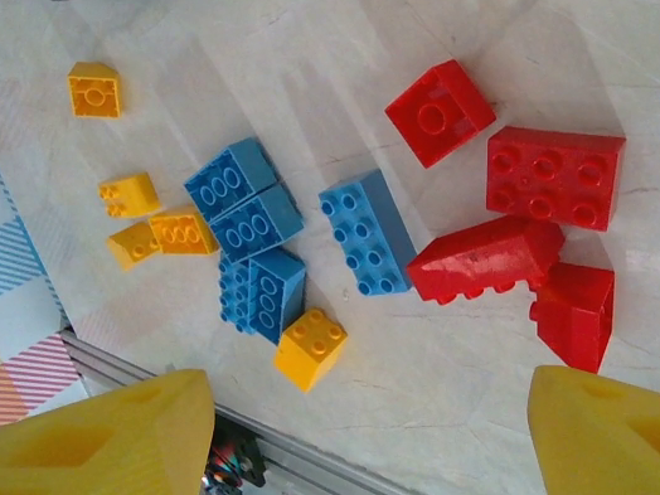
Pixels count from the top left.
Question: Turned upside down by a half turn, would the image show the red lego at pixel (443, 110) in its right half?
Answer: No

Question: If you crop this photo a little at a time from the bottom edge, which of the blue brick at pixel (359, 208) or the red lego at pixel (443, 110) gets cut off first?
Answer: The blue brick

